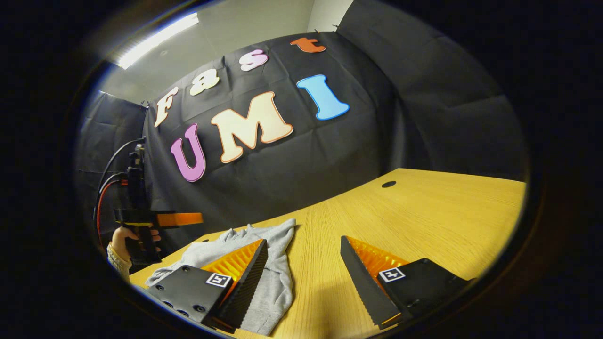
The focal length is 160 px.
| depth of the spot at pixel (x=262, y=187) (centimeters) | 68.6 |
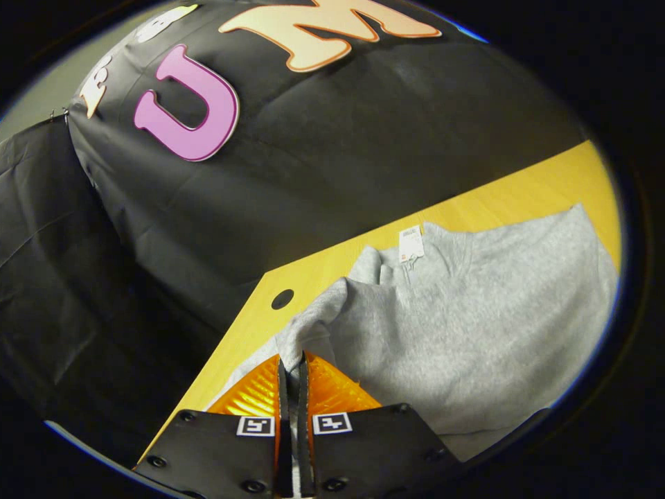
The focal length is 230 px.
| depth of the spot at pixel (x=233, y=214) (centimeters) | 47.7 |
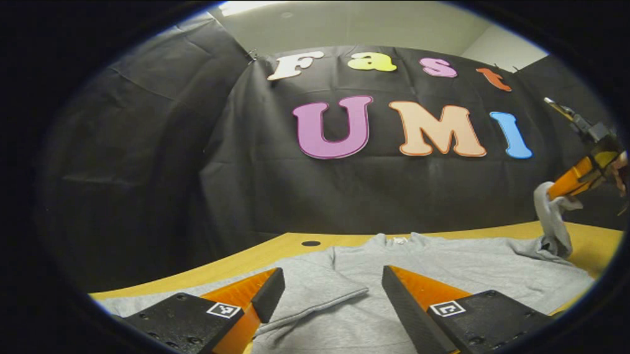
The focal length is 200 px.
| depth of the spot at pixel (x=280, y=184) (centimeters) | 74.0 |
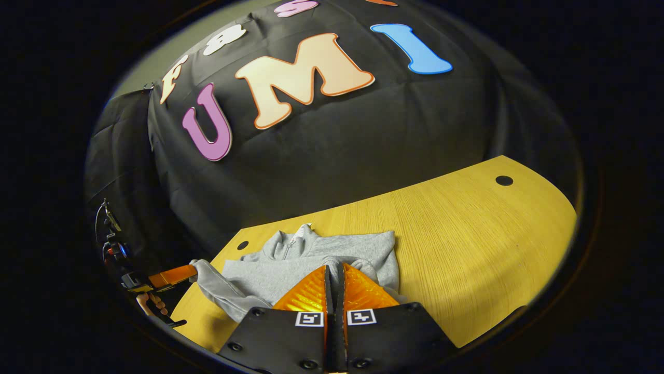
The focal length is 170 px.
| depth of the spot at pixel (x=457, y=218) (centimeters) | 27.5 |
